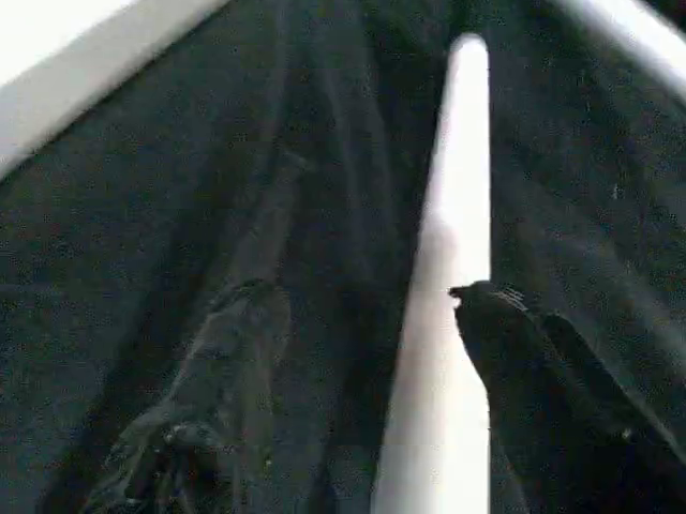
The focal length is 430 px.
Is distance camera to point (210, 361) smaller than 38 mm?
no
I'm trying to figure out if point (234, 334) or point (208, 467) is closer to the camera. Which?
Going with point (208, 467).
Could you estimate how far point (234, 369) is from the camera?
I'd estimate 68 mm.
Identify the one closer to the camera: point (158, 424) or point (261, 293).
Going with point (158, 424).
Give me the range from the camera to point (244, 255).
I'd say 189 mm.
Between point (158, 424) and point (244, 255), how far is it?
approx 135 mm
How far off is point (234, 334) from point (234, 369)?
9 mm or so.
